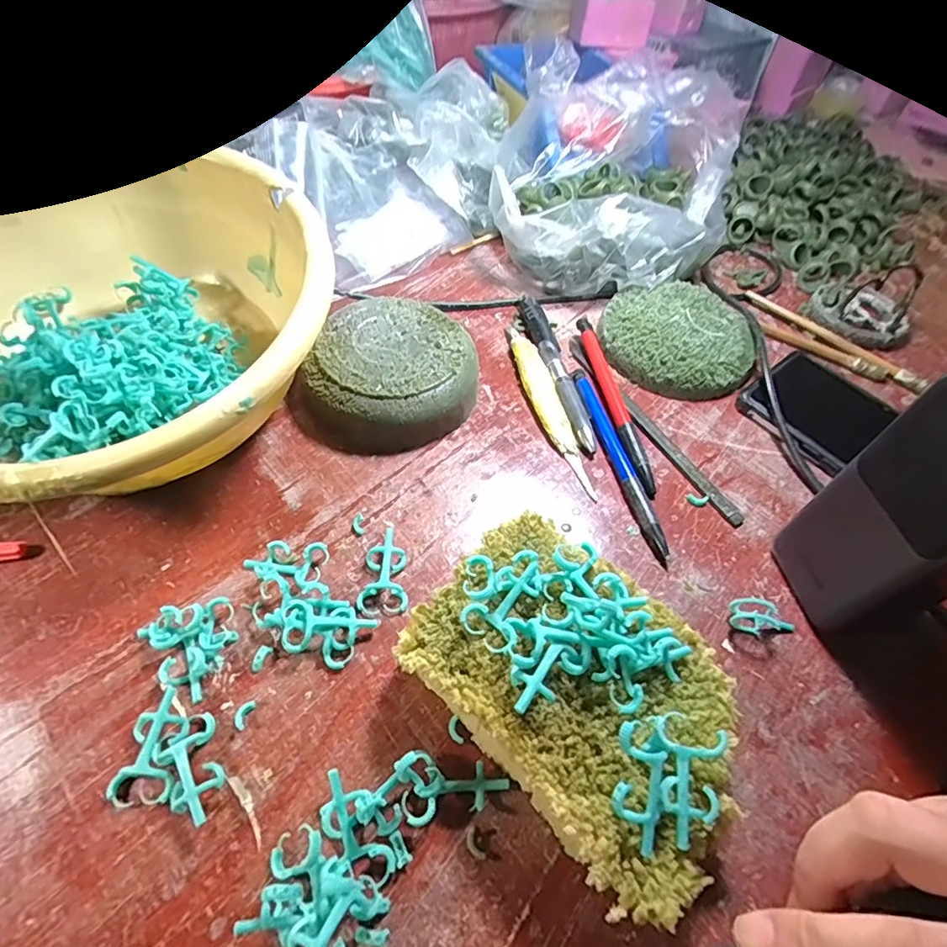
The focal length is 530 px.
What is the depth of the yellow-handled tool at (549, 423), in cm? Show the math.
Edges: (523, 334), (593, 502)
True span parallel to the image plane: about 11.5 cm
Span in the image = sqrt((593 - 523)^2 + (502 - 334)^2) = 182 px
Distance = focal length * true span / span in the image = 530 * 11.5 / 182 = 33.5 cm
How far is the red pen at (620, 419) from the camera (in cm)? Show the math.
Edges: (579, 319), (654, 496)
True span parallel to the image plane: about 12.3 cm
Span in the image = sqrt((654 - 579)^2 + (496 - 319)^2) = 192 px
Distance = focal length * true span / span in the image = 530 * 12.3 / 192 = 34.0 cm
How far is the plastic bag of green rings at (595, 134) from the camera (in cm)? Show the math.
Edges: (492, 167), (731, 167)
True span parallel to the image plane: about 18.9 cm
Span in the image = 731 - 492 = 239 px
Distance = focal length * true span / span in the image = 530 * 18.9 / 239 = 41.9 cm
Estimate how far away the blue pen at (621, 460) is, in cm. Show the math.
Edges: (577, 370), (667, 566)
True span parallel to the image plane: about 12.9 cm
Span in the image = sqrt((667 - 577)^2 + (566 - 370)^2) = 216 px
Distance = focal length * true span / span in the image = 530 * 12.9 / 216 = 31.7 cm
